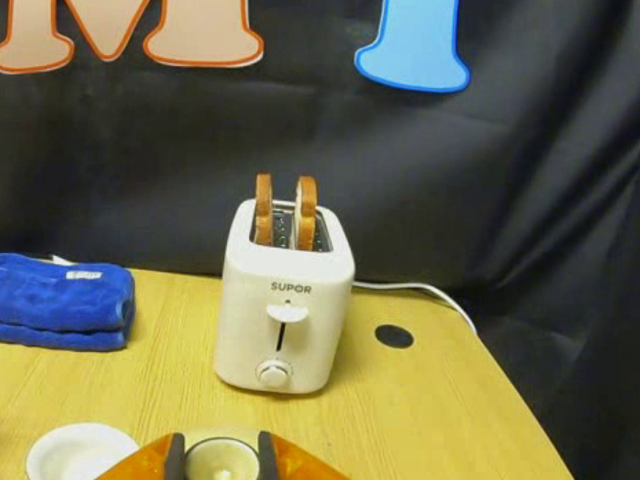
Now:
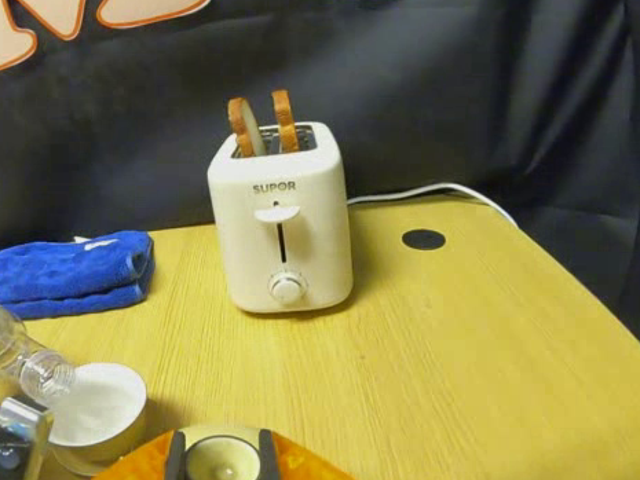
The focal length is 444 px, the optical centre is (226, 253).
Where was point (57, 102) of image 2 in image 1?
[73, 119]
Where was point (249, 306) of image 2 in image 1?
[232, 380]
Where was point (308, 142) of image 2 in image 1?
[323, 238]
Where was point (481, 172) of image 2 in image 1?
[458, 280]
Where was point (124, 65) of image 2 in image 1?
[153, 100]
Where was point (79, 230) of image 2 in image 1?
[58, 249]
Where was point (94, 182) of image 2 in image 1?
[85, 208]
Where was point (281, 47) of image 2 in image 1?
[313, 122]
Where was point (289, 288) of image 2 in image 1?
[277, 375]
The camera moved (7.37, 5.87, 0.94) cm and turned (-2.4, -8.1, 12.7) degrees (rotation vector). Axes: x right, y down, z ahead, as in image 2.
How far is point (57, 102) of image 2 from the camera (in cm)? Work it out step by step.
Match in image 1: (73, 119)
Lens distortion: too large to triangulate
Estimated depth ≈ 60.3 cm
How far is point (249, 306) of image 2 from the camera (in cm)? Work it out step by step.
Match in image 1: (232, 380)
Lens distortion: too large to triangulate
Estimated depth ≈ 43.2 cm
